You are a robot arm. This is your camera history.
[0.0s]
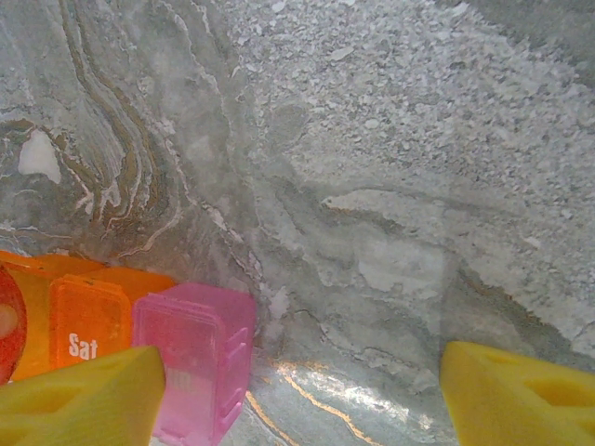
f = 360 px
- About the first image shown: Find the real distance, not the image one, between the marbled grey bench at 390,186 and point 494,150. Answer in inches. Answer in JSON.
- {"result_in": 1.0}
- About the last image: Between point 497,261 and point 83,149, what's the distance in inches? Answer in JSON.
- {"result_in": 5.3}
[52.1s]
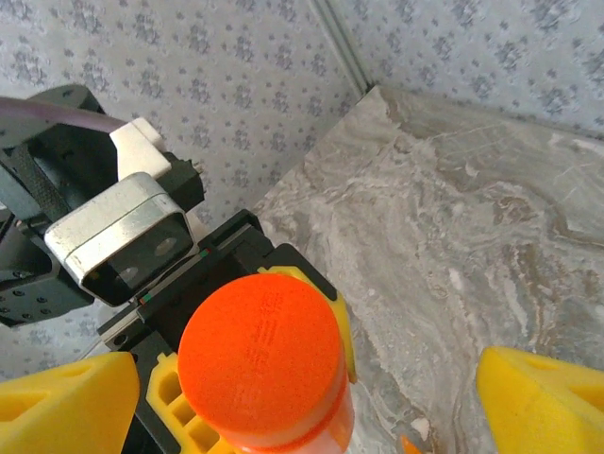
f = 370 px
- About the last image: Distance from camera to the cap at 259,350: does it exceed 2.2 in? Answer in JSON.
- {"result": true}
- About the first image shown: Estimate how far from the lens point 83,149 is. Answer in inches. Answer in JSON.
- {"result_in": 5.0}
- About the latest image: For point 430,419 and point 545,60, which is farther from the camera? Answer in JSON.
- {"result": "point 545,60"}
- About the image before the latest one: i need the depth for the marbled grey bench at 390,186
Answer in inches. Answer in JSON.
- {"result_in": 3.7}
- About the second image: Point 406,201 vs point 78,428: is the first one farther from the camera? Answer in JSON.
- {"result": true}
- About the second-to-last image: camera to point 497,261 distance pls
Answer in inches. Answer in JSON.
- {"result_in": 3.5}
